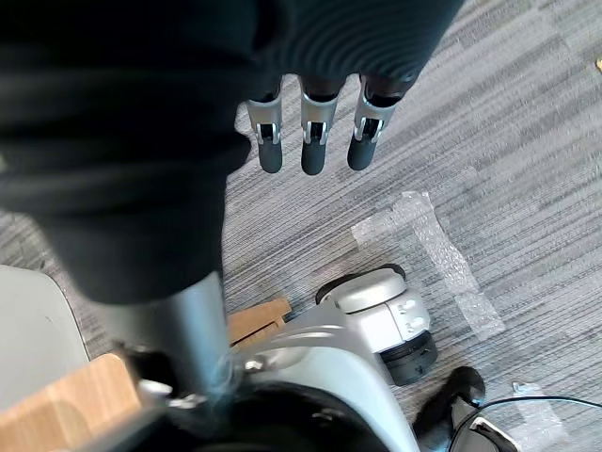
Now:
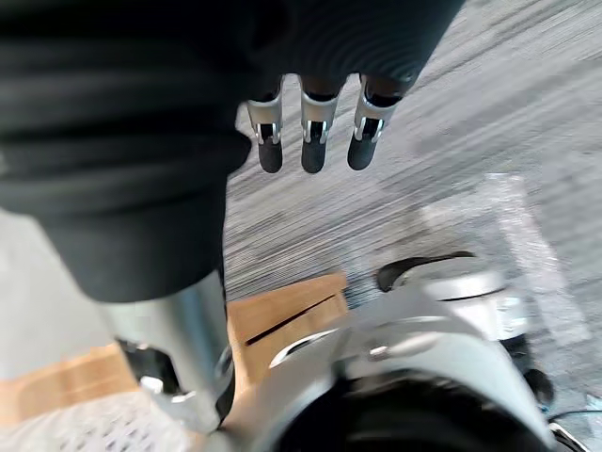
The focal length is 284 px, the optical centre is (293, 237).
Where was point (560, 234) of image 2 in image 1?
[466, 239]
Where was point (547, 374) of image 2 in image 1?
[475, 368]
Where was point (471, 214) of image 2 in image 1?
[392, 229]
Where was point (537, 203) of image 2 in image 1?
[445, 215]
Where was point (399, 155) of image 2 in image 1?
[324, 181]
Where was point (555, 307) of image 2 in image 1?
[471, 305]
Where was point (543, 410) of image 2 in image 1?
[477, 402]
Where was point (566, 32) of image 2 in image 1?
[451, 66]
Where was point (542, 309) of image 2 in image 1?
[461, 308]
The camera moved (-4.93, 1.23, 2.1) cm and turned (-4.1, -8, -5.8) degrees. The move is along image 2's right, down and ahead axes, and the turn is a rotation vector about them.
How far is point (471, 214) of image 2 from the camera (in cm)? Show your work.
In image 1: (392, 229)
Lens distortion: small
Without the rotation = (392, 229) rotated by (4.1, 8, 5.8) degrees = (441, 220)
Disparity in x = 441 - 471 = -30 px
Pixels from centre = 441 - 293 = 148 px
Depth = (focal length * move right - pixels from centre * move ahead) / disparity = (284 * (-4.93) - 148 * 2.1) / (-30) = (-1400.12 - 310.8) / (-30) = -1710.92 / (-30) = 57.0 cm
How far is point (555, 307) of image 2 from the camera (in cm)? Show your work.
In image 1: (471, 305)
Lens distortion: small
Without the rotation = (471, 305) rotated by (4.1, 8, 5.8) degrees = (520, 311)
Disparity in x = 520 - 555 = -35 px
Pixels from centre = 520 - 293 = 227 px
Depth = (focal length * move right - pixels from centre * move ahead) / disparity = (284 * (-4.93) - 227 * 2.1) / (-35) = (-1400.12 - 476.7) / (-35) = -1876.82 / (-35) = 53.6 cm
